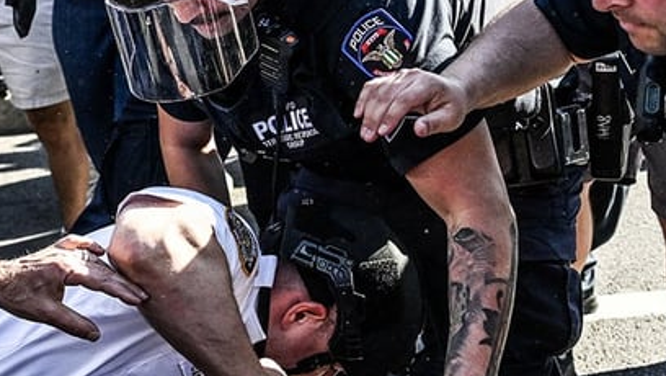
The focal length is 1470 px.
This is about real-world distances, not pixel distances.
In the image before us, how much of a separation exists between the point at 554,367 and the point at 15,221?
3.00 metres

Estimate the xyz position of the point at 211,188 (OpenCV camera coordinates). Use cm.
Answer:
(-28, 0, 343)

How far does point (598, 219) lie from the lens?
453cm

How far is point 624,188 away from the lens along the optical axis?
474 cm

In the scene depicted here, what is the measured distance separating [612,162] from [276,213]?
0.85 m

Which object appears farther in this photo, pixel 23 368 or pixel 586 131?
pixel 586 131

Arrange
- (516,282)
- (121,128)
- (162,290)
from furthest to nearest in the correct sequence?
(121,128) → (516,282) → (162,290)

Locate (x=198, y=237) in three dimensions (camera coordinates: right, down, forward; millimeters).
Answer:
(-247, 91, 2686)

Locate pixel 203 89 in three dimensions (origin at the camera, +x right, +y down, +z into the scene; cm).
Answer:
(-26, -20, 295)

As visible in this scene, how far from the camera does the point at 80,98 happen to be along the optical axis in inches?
167

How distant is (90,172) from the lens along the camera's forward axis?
19.3 ft

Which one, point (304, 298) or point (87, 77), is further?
point (87, 77)

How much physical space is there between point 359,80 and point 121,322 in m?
0.64

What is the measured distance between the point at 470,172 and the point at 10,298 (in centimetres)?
90

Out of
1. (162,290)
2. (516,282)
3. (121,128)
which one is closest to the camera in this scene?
(162,290)

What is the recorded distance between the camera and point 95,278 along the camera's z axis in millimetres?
2549

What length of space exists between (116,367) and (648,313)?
2.74m

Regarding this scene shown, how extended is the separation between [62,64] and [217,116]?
48.7 inches

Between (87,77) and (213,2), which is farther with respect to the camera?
(87,77)

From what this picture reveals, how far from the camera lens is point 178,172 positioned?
3449 millimetres

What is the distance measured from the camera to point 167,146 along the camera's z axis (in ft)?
11.4

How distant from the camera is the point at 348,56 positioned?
110 inches

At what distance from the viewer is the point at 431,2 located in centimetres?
286
